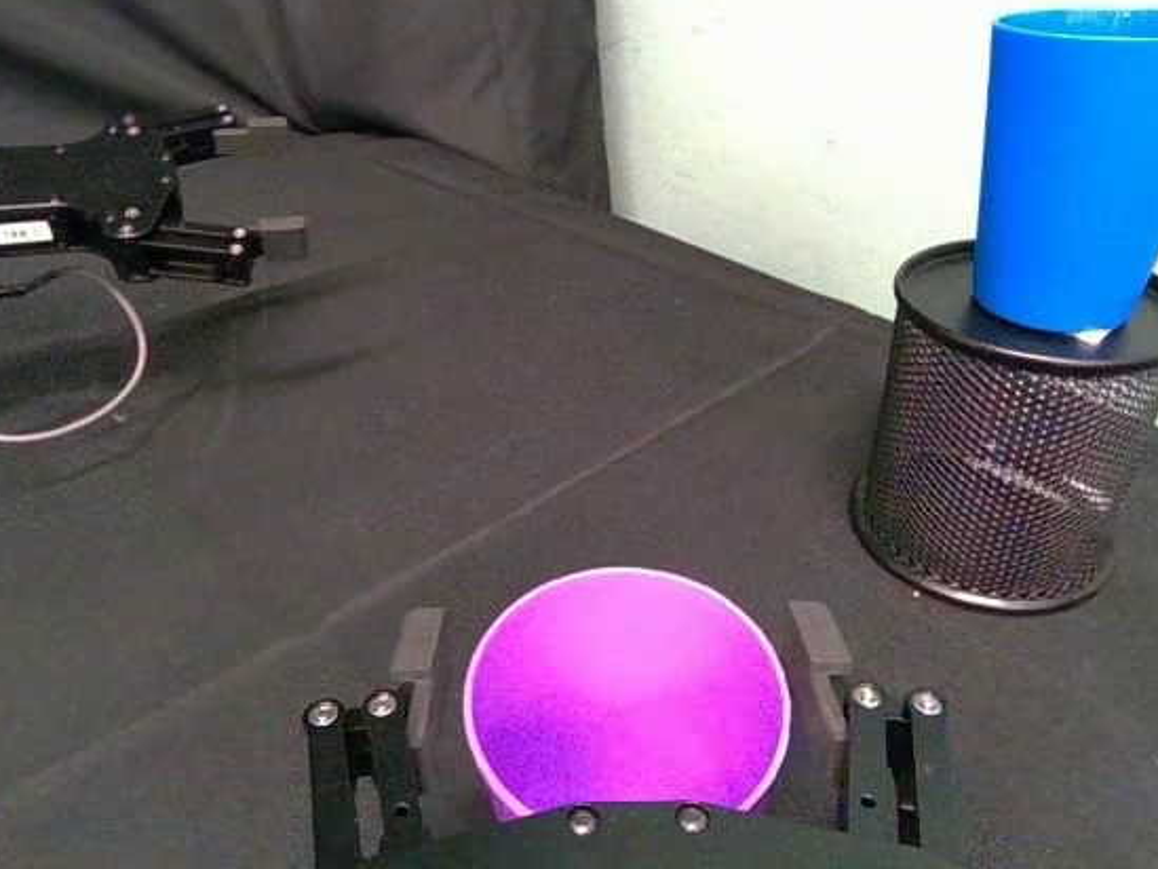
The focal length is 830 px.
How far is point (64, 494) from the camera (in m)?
0.351
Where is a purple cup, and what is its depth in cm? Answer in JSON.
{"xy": [625, 684], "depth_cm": 17.3}
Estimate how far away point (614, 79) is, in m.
0.973
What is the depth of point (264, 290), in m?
0.520
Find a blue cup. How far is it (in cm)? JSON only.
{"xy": [1108, 100], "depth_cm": 20.1}
